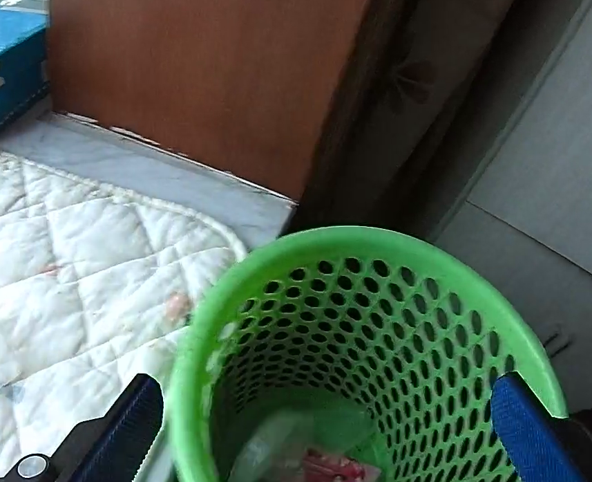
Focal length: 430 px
For pixel x=23, y=141 versus the green basket located at x=256, y=288, closer to the camera is the green basket located at x=256, y=288.
Going straight from pixel x=499, y=97 to pixel x=323, y=83 covers 362 millimetres.
From the lens, pixel x=307, y=467 is about 387 millimetres away.
